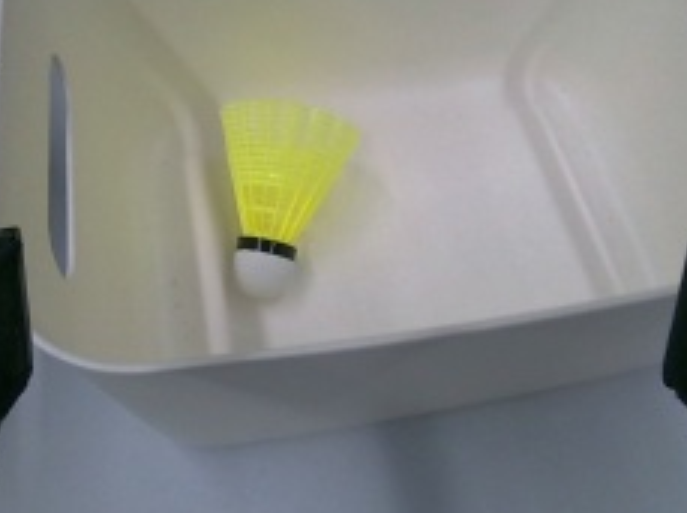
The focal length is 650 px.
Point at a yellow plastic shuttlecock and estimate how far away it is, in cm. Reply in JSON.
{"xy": [289, 139], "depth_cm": 27.8}
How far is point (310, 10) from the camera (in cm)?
30.4
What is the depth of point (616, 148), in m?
0.32
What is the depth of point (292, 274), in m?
0.28
